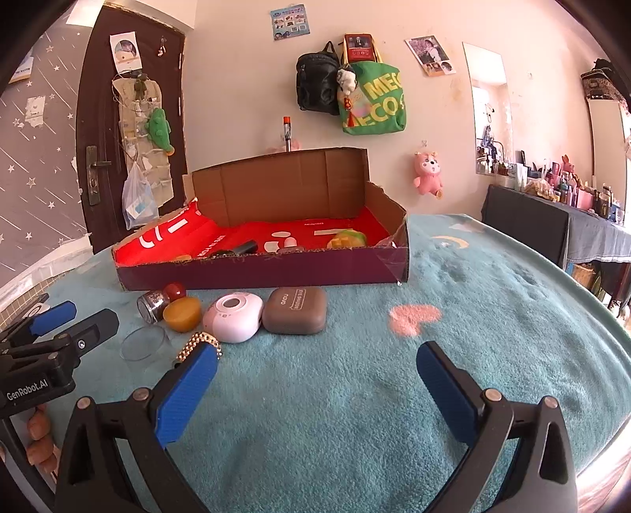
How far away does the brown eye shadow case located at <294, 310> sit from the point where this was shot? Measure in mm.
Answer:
175
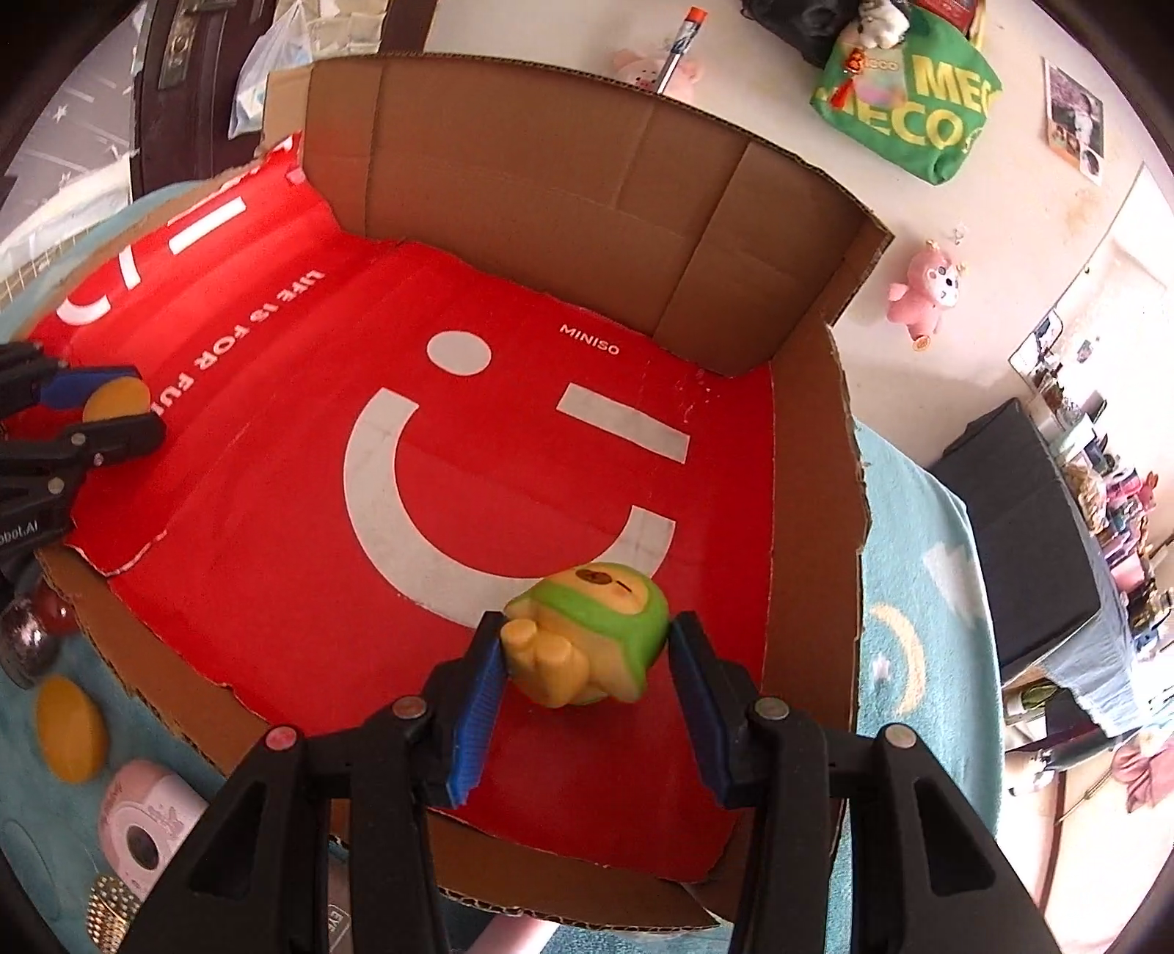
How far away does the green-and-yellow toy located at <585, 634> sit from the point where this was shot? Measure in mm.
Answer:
103
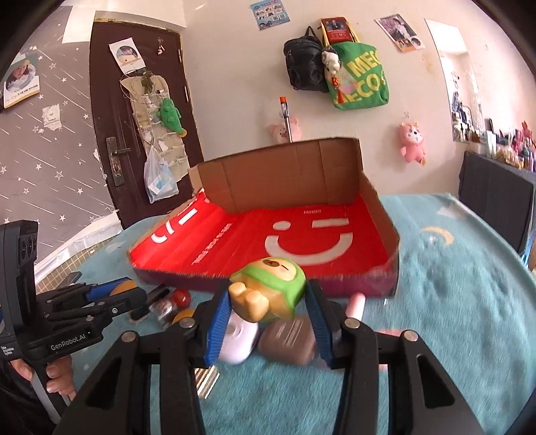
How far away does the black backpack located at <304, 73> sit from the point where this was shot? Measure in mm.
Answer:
794
